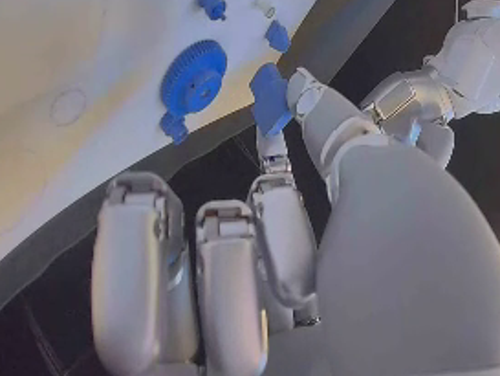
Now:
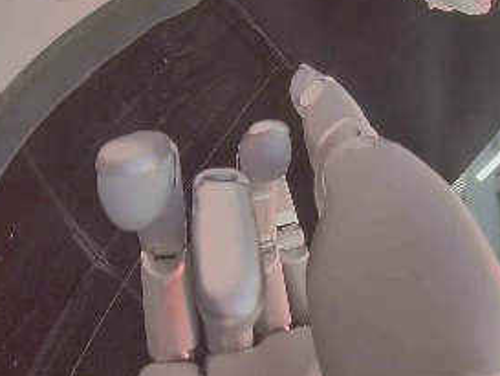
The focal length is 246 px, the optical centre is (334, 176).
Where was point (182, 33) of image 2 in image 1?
hidden
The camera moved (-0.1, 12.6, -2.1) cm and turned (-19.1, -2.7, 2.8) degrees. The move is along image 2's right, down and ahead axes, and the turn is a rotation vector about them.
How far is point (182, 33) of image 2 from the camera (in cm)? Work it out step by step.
Same point in image 1: hidden, so can't triangulate
Depth by eye ≈ 69.2 cm
